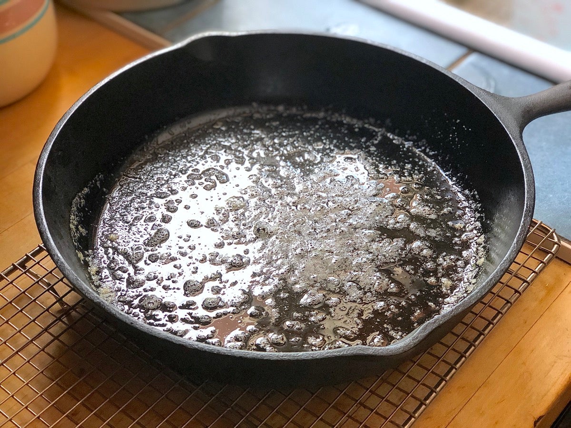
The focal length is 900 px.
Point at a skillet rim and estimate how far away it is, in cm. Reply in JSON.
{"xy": [317, 355], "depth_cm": 38.8}
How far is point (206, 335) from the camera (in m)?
0.452
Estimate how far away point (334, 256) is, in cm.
49.0
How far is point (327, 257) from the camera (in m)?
0.489
